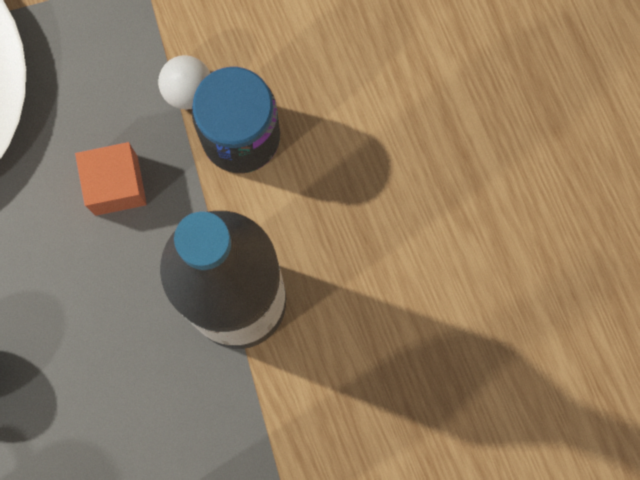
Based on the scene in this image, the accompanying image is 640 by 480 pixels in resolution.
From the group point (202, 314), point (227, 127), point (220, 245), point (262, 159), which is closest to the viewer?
point (220, 245)

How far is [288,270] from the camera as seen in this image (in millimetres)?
957

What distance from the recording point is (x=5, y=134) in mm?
951

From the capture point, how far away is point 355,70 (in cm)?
98.4

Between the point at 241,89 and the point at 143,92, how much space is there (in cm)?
13.0

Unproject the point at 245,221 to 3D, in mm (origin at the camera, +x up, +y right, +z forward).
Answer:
(12, -48, 764)

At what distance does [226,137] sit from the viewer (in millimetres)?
878

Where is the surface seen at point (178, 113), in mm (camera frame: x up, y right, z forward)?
(103, -116, 978)

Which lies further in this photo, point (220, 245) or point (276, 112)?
point (276, 112)

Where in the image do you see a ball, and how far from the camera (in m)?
[181,80], 0.939 m

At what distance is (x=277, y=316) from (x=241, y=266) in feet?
0.561

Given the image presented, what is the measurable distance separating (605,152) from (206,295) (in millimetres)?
401

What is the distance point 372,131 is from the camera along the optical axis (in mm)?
976

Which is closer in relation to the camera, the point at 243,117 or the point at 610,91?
the point at 243,117

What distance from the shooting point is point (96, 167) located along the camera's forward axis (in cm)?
92.7

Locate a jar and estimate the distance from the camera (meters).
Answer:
(236, 119), 0.880 meters

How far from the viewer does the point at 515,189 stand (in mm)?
968

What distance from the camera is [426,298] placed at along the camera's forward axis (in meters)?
0.953
